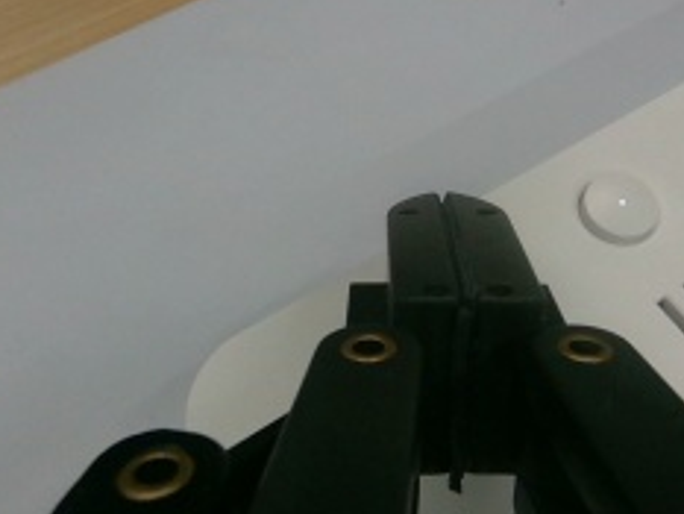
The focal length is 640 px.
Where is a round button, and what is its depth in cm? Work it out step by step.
Location: (620, 207)
Opposite edges: (579, 210), (659, 210)
Apparent size = 659 - 579 = 80 px
True size ≈ 1.5 cm
Distance = focal length · true size / apparent size = 640 · 1.5 / 80 = 12.0 cm
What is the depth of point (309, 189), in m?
0.163
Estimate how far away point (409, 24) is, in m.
0.190
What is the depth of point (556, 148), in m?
0.167
